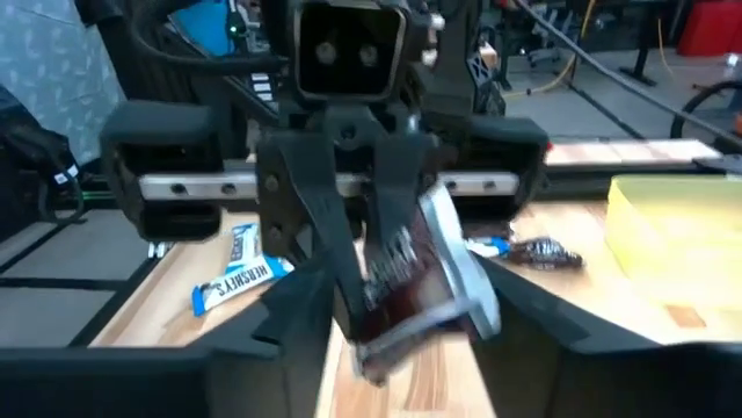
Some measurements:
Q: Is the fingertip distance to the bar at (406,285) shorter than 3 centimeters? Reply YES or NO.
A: YES
